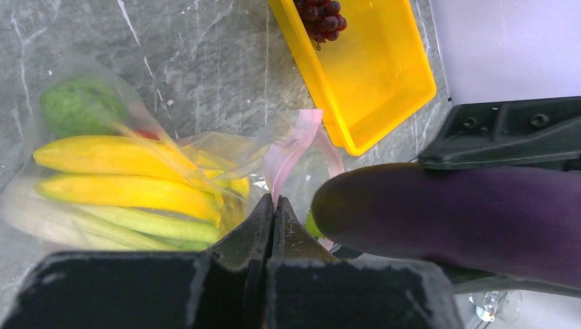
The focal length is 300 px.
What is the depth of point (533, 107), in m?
0.146
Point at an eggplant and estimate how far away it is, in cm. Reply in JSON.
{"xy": [489, 219], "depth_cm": 10.7}
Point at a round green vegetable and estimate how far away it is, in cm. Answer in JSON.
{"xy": [81, 104], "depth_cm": 33.4}
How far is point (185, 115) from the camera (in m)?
0.402
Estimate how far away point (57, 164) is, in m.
0.300
